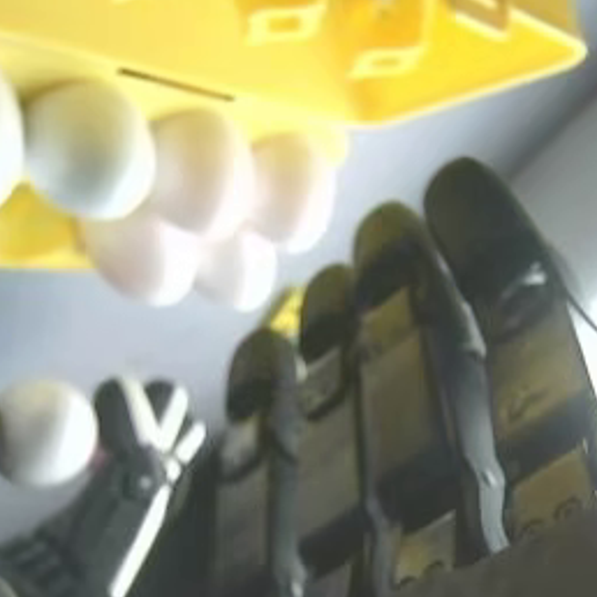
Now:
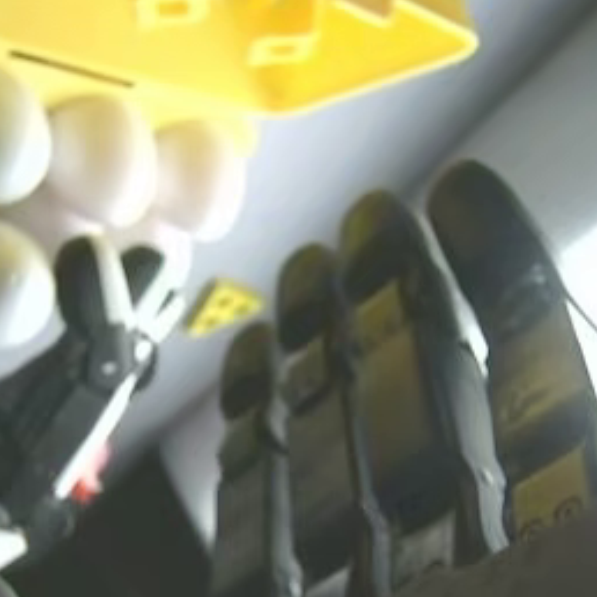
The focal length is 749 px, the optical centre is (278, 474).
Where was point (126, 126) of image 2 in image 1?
[225, 140]
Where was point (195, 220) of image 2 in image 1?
[285, 232]
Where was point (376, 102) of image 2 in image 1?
[462, 109]
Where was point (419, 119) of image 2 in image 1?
[504, 124]
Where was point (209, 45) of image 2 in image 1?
[308, 58]
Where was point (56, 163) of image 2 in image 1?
[159, 180]
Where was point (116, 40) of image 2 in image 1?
[220, 56]
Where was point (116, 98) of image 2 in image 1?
[217, 112]
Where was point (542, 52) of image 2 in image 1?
out of view
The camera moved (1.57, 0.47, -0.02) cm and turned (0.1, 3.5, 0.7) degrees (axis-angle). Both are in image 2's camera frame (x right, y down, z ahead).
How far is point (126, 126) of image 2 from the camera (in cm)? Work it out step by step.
In image 1: (225, 140)
Lens distortion: small
Corrected for the turn = (225, 140) rotated by (-0.1, -3.5, -0.7) degrees = (175, 140)
Disparity in x = 175 - 126 = 49 px
Pixels from centre = 175 - 278 = -103 px
Depth = (focal length * move right - pixels from centre * move ahead) / disparity = (749 * 1.57 - (-103) * (-0.02)) / 49 = (1175.93 - 2.06) / 49 = 1173.87 / 49 = 24.0 cm
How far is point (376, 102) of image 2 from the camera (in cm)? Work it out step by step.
In image 1: (462, 109)
Lens distortion: small
Corrected for the turn = (462, 109) rotated by (-0.1, -3.5, -0.7) degrees = (410, 113)
Disparity in x = 410 - 376 = 34 px
Pixels from centre = 410 - 278 = 132 px
Depth = (focal length * move right - pixels from centre * move ahead) / disparity = (749 * 1.57 - 132 * (-0.02)) / 34 = (1175.93 - (-2.64)) / 34 = 1178.57 / 34 = 34.7 cm
